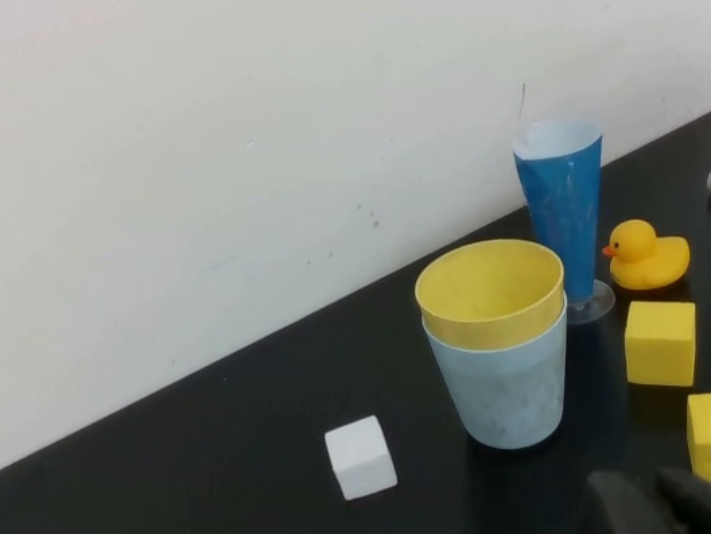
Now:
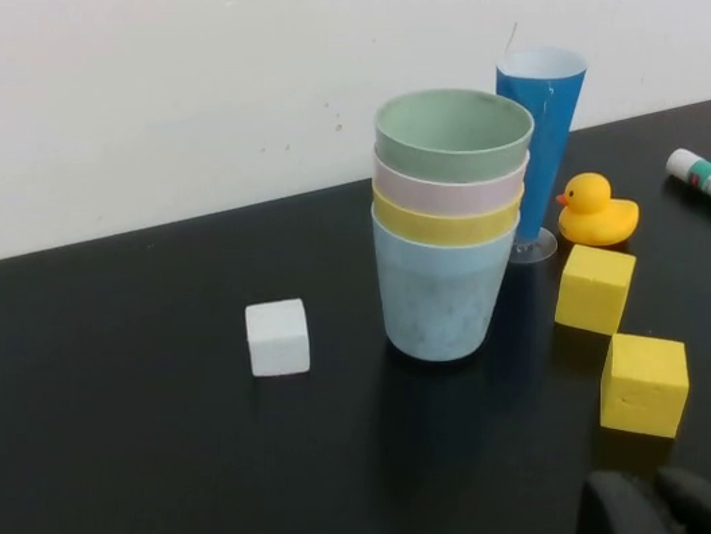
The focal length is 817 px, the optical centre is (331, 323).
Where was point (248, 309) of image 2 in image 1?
[327, 436]
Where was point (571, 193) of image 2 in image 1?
[616, 244]
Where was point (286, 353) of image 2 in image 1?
[372, 474]
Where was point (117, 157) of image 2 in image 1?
[179, 304]
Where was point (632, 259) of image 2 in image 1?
[691, 306]
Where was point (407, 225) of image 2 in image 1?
[461, 336]
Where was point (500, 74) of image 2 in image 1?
[517, 159]
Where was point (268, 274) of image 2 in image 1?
[340, 385]
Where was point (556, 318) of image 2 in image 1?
[629, 379]
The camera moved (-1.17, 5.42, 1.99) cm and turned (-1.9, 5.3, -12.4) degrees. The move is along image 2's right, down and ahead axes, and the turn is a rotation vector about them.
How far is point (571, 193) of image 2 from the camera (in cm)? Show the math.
Same point in image 1: (616, 244)
Lens distortion: small
Without the rotation = (616, 244) rotated by (1.9, -5.3, 12.4) degrees = (548, 273)
Shift in y = 273 - 193 = 80 px
Pixels from centre = 273 - 323 = -50 px
Depth = (focal length · move down - pixels from centre · move ahead) / shift = (817 · 5.42 - (-50) · 1.99) / 80 = (4428.14 - (-99.5)) / 80 = 4527.64 / 80 = 56.6 cm
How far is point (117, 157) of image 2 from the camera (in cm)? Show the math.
Same point in image 1: (179, 304)
Lens distortion: small
Without the rotation = (179, 304) rotated by (1.9, -5.3, 12.4) degrees = (110, 235)
Shift in y = 235 - 157 = 78 px
Pixels from centre = 235 - 323 = -88 px
Depth = (focal length · move down - pixels from centre · move ahead) / shift = (817 · 5.42 - (-88) · 1.99) / 78 = (4428.14 - (-175.12)) / 78 = 4603.26 / 78 = 59.0 cm
